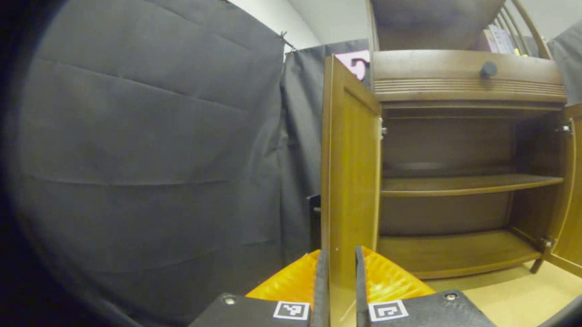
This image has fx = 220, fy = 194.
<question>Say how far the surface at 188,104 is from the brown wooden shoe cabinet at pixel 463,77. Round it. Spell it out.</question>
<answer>one hundred ten centimetres</answer>
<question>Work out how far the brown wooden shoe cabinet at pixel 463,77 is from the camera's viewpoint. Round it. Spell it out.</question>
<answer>thirty-seven centimetres</answer>
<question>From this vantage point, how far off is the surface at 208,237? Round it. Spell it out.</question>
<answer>one hundred three centimetres</answer>
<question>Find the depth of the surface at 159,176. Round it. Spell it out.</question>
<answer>eighty-five centimetres</answer>
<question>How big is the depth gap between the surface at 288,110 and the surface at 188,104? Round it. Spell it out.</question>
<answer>fifty centimetres</answer>
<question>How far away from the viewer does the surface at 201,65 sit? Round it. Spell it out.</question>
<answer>ninety-seven centimetres</answer>
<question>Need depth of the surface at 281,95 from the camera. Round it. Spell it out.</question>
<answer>one hundred forty-eight centimetres</answer>
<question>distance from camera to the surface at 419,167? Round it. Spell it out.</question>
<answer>seventy-four centimetres</answer>
